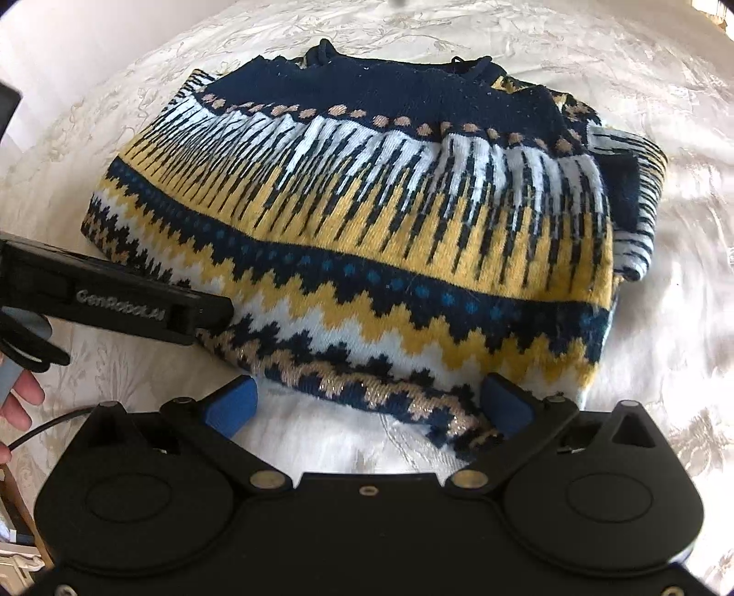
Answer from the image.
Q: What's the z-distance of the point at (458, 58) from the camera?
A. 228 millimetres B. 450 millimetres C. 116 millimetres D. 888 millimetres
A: A
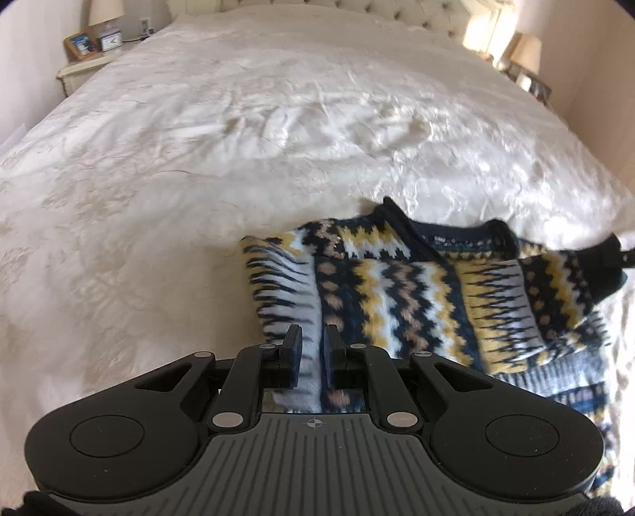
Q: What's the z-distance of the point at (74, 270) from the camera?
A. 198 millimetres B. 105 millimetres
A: A
